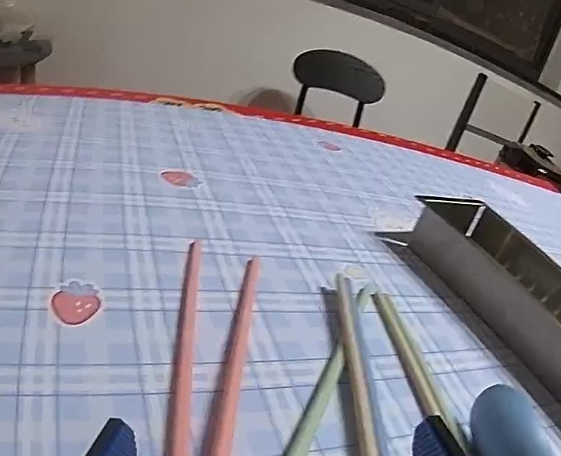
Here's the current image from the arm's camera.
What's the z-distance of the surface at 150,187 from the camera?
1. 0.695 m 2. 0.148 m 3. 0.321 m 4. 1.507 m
3. 0.321 m
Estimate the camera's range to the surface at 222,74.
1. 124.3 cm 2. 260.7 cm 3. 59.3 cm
1. 124.3 cm
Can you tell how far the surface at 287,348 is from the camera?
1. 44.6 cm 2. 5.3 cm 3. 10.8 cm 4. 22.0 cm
4. 22.0 cm
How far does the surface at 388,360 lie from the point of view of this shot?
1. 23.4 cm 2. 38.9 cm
1. 23.4 cm
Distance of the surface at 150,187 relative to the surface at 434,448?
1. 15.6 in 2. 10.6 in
2. 10.6 in
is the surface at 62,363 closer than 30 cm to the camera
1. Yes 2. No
1. Yes
